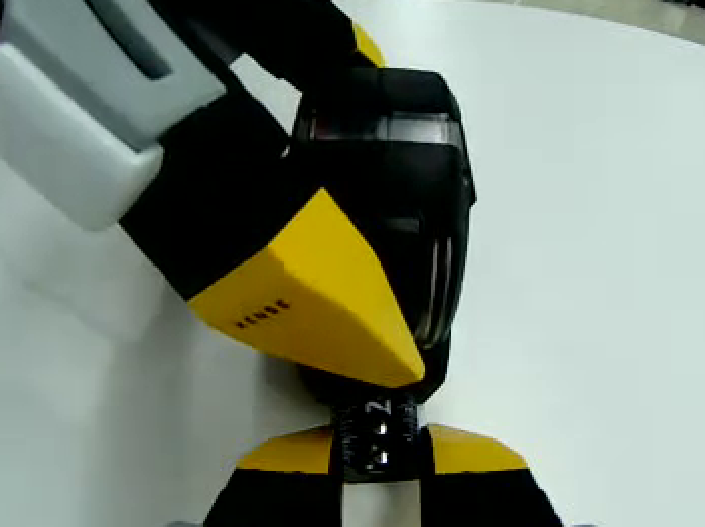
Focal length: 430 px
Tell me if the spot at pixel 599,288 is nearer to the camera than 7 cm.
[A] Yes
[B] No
B

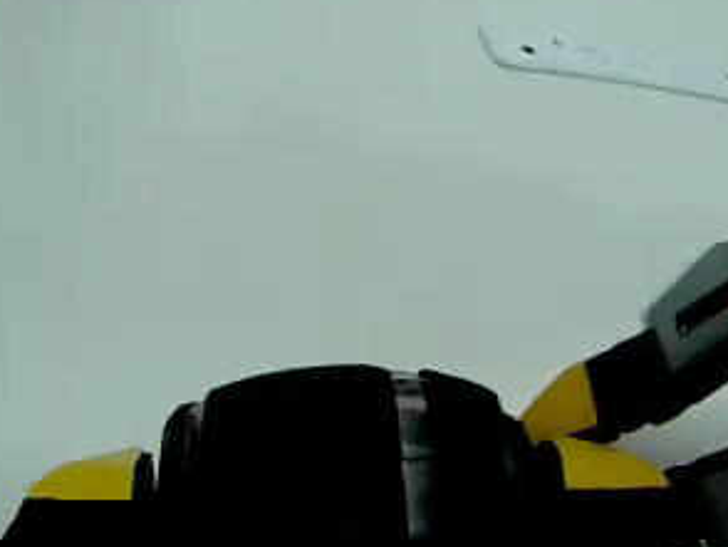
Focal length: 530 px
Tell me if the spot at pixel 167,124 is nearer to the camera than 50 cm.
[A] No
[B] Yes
B

